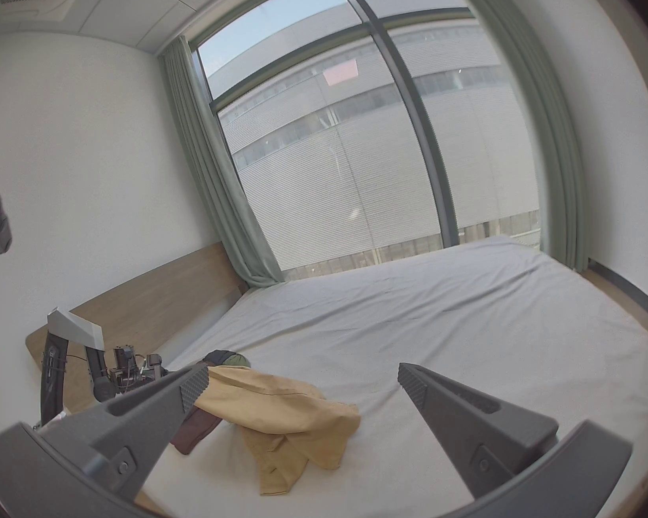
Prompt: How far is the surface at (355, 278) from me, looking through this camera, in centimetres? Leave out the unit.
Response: 125.3

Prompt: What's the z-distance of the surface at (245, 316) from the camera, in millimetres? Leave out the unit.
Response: 1161

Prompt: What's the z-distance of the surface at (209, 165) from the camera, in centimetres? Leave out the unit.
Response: 133.7

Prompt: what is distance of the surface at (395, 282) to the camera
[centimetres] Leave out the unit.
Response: 104.9

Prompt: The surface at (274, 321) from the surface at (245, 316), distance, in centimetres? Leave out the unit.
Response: 26.5

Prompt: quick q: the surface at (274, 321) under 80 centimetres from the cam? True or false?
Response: false

